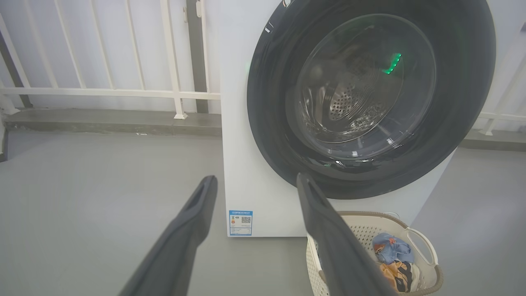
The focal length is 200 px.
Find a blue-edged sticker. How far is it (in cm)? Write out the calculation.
Location: (240, 217)
Opposite edges: (229, 223), (252, 223)
Span in the image = 252 - 229 = 23 px
Real span ≈ 6.7 cm
Distance from the camera = focal length * real span / span in the image = 200 * 6.7 / 23 = 58.3 cm
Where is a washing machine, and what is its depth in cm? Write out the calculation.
Location: (356, 76)
Opposite edges: (221, 118), (477, 116)
Span in the image = sqrt((477 - 221)^2 + (118 - 116)^2) = 256 px
Real span ≈ 54.4 cm
Distance from the camera = focal length * real span / span in the image = 200 * 54.4 / 256 = 42.5 cm
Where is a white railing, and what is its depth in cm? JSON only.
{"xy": [55, 91], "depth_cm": 119.6}
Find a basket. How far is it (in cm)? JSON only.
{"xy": [370, 223], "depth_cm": 60.7}
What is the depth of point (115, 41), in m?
1.12
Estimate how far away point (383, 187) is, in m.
0.50
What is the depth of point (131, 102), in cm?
139.7
